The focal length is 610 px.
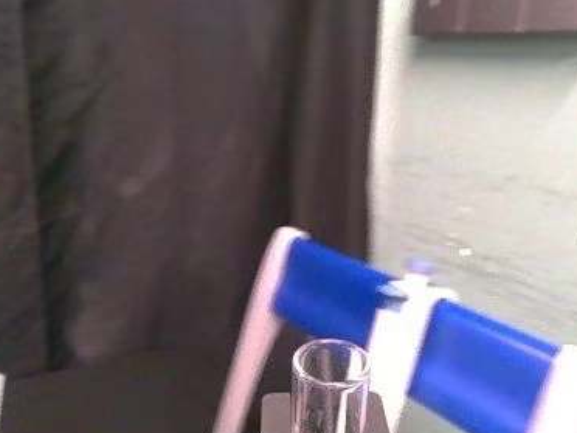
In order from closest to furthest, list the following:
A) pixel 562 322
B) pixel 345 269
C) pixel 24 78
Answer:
pixel 345 269 → pixel 24 78 → pixel 562 322

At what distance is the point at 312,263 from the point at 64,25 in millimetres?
426

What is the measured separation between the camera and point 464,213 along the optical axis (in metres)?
0.852

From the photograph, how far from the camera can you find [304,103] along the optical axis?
856 millimetres

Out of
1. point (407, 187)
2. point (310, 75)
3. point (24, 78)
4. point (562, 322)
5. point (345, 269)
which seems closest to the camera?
point (345, 269)

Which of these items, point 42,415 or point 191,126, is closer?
point 42,415

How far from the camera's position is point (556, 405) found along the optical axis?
1.063ft

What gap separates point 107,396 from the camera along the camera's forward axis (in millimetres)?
758

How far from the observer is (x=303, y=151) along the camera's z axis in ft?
2.864

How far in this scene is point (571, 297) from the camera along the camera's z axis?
2.441 feet

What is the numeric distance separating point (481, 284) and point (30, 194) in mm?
600

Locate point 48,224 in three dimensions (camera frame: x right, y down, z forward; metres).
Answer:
(-0.298, 0.010, 0.753)

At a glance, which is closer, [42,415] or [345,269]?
[345,269]

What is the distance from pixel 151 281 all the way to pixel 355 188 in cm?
32.6

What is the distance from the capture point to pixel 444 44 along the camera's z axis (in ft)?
2.758

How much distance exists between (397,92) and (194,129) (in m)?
0.312

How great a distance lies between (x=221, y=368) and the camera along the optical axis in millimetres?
847

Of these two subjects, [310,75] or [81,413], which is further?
[310,75]

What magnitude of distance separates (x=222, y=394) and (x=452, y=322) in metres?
0.460

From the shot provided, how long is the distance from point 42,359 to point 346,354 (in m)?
0.752

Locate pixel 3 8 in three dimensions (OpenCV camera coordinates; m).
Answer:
(-0.308, -0.226, 0.653)

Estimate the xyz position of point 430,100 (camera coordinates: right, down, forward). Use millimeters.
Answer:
(201, -165, 871)

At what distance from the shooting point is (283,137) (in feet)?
2.845
